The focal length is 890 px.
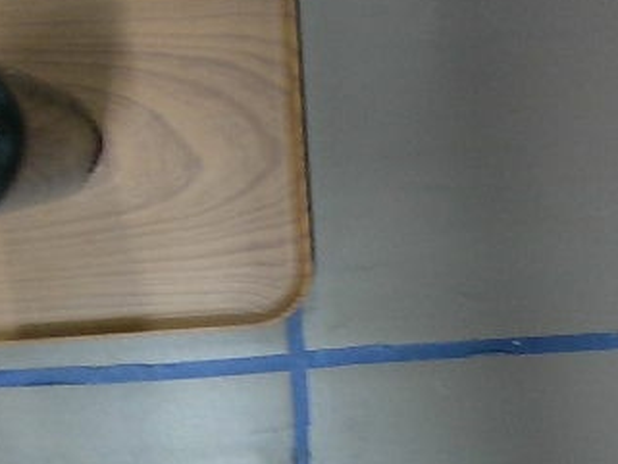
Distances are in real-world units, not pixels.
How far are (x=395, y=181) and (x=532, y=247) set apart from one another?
0.085 metres

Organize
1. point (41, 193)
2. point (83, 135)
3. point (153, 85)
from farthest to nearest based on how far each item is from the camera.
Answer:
point (153, 85) > point (83, 135) > point (41, 193)

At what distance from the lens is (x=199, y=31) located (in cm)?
48.9

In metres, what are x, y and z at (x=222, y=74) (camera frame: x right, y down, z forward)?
(-0.048, -0.087, 0.491)

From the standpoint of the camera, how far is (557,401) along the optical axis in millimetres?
511

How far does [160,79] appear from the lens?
491 millimetres

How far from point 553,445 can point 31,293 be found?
310mm

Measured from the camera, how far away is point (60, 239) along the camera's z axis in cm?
49.7

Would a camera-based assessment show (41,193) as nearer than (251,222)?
Yes

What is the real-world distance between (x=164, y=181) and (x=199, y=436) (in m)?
0.148

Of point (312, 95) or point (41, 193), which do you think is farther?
point (312, 95)

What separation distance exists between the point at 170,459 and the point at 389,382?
0.134m

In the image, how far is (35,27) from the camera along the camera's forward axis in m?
0.488

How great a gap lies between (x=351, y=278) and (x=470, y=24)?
0.506 feet

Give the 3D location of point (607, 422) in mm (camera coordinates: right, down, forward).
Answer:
(170, 109, 513)

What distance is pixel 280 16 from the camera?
1.600 ft

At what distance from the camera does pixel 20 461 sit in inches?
20.07

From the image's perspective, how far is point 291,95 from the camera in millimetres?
491

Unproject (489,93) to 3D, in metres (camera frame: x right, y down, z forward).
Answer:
(0.099, -0.076, 0.496)

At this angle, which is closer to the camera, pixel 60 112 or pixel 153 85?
pixel 60 112

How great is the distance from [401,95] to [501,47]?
6.0 cm

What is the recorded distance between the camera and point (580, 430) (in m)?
0.513

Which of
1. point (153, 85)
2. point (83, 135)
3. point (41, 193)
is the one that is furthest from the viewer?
point (153, 85)
